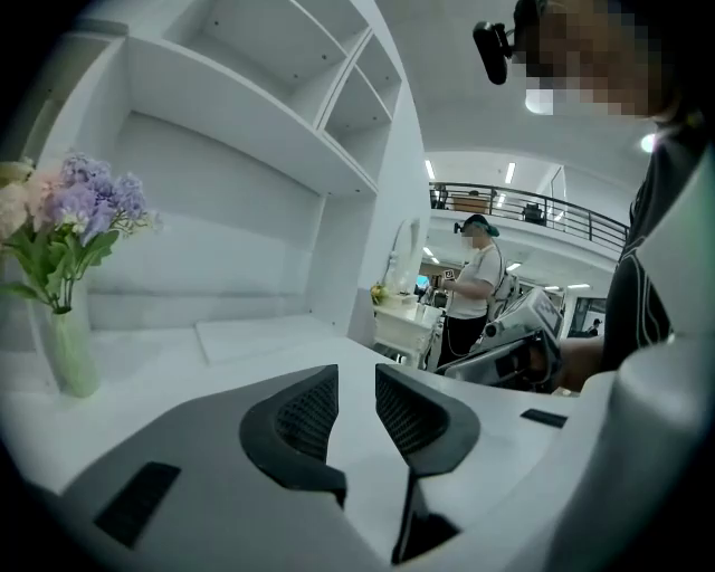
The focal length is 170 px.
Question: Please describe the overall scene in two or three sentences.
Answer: A gripper with two dark, textured jaws is held over a white desk with shelves above it, and a vase of purple and pale pink flowers stands on the left. A person in dark clothing is close by on the right, while another person in a white shirt stands further back near a white table with a mirror. Behind them is a large, bright interior with an upper level bordered by a railing.

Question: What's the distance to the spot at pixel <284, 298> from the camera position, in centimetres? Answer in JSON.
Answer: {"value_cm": 62.3}

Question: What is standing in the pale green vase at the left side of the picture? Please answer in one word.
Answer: Flowers

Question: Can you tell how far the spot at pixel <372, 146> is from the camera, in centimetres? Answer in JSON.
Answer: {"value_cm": 54.5}

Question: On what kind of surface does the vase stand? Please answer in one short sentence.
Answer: The vase stands on a smooth white desktop.

